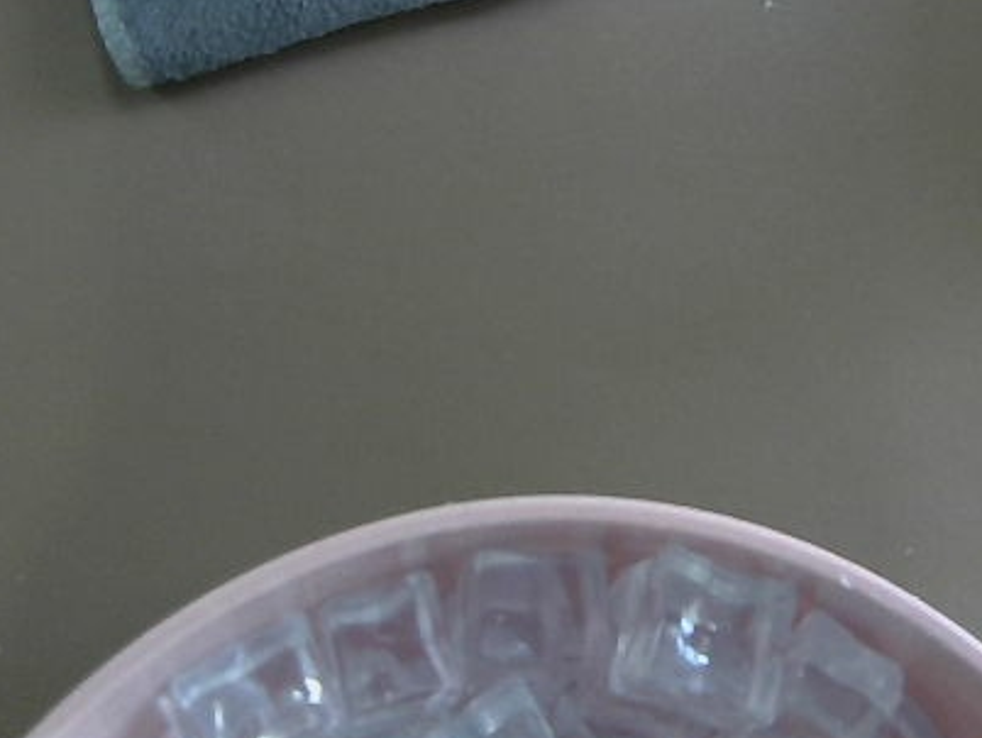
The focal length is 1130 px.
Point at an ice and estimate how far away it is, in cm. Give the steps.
Pixel: (702, 629)
Edges: (616, 611), (781, 664)
Size in the image = √((781 - 616)² + (664 - 611)²) = 173 px
Physical size ≈ 3.0 cm
Distance = focal length × physical size / size in the image = 1130 × 3.0 / 173 = 19.6 cm
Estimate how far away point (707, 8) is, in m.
0.288
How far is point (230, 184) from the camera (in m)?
0.274
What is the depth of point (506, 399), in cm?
26.6
